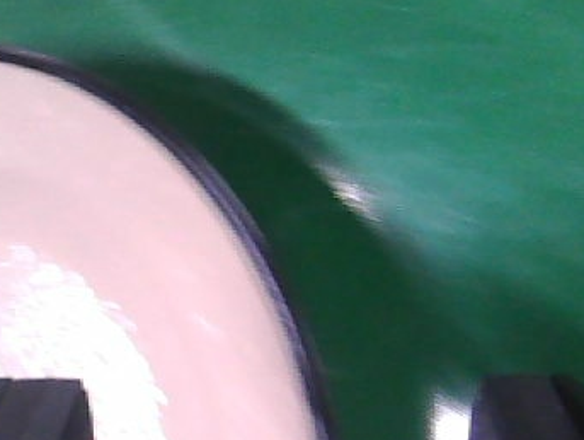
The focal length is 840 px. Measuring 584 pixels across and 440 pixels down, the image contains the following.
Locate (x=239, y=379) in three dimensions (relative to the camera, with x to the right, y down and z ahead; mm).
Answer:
(-12, 35, 184)

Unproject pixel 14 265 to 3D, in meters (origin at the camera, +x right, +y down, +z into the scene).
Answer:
(-0.079, 0.013, 0.238)

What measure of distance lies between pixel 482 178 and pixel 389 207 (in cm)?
2.5

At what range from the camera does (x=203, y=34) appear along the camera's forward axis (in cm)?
23.6

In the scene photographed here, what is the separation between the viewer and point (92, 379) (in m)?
0.227

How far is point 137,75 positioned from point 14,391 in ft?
0.516

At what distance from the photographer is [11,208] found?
0.762ft

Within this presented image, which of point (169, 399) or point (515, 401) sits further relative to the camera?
point (169, 399)

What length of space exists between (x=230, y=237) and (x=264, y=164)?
0.048m

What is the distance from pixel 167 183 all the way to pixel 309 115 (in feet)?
0.161

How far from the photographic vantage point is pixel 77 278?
23.0cm

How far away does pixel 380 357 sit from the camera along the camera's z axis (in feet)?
0.696

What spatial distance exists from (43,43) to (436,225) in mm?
136

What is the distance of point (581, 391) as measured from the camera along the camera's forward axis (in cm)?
10.1

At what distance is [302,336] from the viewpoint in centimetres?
16.1

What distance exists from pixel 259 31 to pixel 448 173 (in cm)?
6.5

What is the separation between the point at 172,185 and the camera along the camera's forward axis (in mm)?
193

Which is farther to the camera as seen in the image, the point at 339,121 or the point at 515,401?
the point at 339,121

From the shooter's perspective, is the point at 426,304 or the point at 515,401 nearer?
the point at 515,401

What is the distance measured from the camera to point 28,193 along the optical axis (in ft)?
0.741

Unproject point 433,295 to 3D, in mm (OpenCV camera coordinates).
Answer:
(35, 19, 212)
